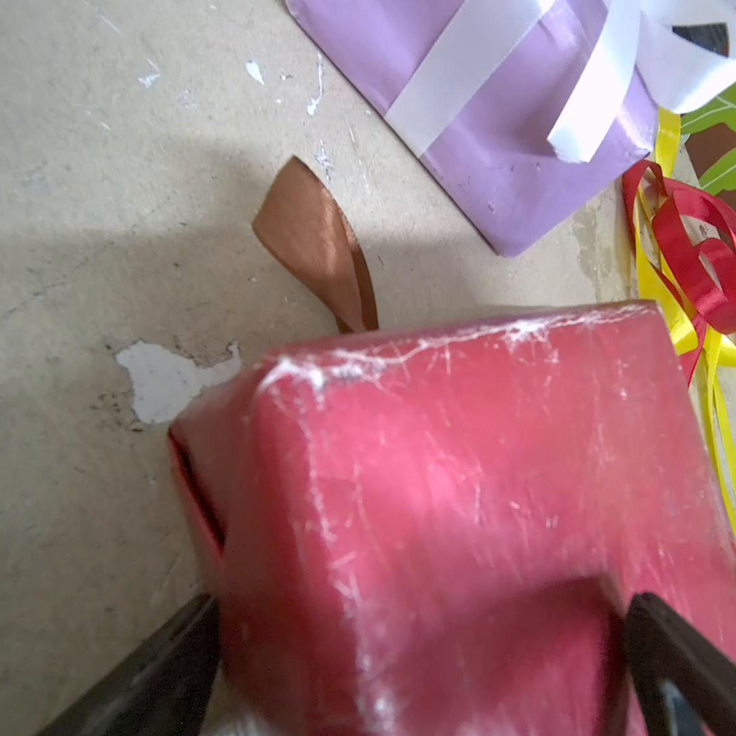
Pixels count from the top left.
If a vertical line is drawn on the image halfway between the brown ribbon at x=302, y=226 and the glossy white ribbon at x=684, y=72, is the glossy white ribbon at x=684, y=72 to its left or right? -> right
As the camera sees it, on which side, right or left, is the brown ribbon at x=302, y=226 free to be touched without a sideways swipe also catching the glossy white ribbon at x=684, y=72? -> left
